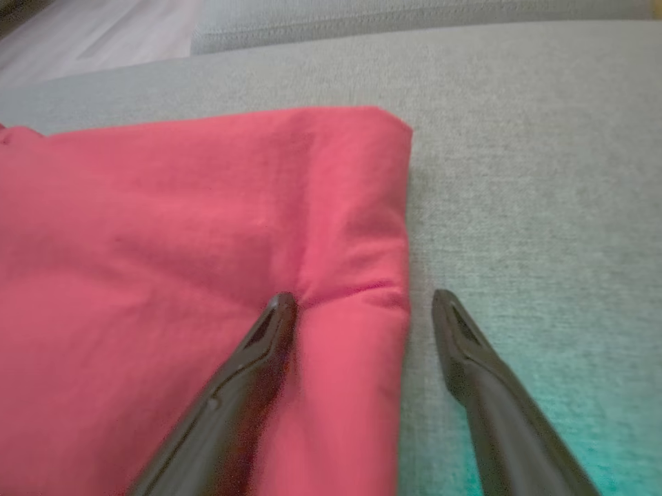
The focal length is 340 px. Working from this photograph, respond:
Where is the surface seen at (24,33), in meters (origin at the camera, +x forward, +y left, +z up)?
(1.812, 1.540, 1.081)

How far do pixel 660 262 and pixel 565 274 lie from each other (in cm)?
2.7

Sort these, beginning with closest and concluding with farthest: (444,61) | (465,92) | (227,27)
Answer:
(465,92) < (444,61) < (227,27)

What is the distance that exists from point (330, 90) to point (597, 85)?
0.411 feet

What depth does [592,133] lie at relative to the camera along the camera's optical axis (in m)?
0.125

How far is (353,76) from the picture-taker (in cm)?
19.0

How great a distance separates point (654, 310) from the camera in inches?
3.23

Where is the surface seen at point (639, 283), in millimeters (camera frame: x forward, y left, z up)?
(87, -87, -10)

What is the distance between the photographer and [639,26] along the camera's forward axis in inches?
6.96

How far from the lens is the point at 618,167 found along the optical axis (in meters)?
0.112

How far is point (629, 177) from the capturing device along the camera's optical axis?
10.9 centimetres

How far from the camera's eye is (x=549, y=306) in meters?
0.090

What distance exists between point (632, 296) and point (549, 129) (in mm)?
77

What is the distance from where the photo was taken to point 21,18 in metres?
2.013

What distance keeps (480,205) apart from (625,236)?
44mm

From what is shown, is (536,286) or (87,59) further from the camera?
(87,59)

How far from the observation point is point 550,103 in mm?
141

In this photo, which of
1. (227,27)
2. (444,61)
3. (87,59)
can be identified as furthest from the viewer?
(87,59)

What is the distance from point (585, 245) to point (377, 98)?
0.381 ft

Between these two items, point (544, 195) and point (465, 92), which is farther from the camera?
point (465, 92)

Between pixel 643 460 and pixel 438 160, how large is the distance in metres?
0.112

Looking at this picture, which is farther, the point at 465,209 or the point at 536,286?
the point at 465,209

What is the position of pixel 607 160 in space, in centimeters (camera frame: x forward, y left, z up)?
(11.5, -9.9, 3.2)
